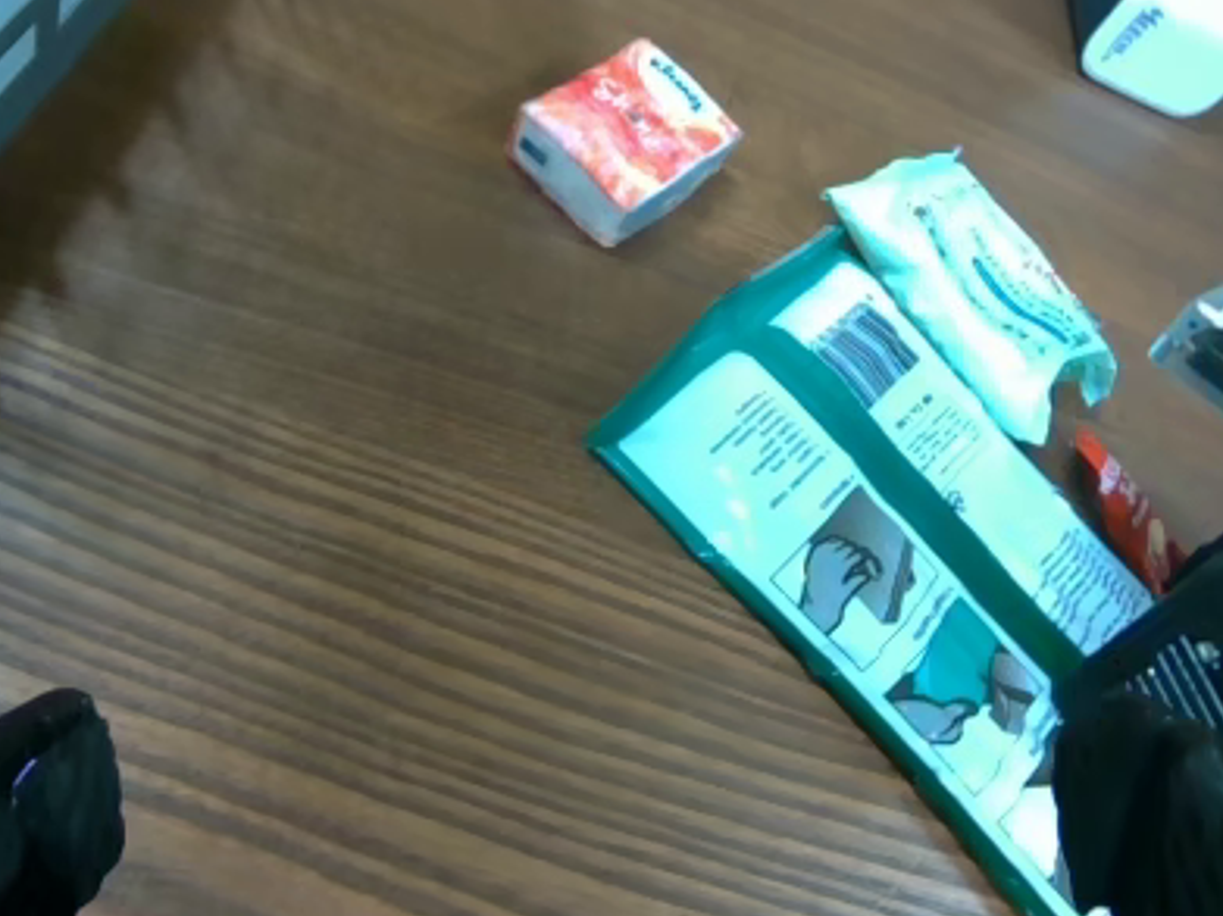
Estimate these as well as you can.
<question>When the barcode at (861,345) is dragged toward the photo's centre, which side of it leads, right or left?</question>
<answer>left</answer>
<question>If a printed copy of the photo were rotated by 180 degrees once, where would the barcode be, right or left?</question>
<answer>left</answer>
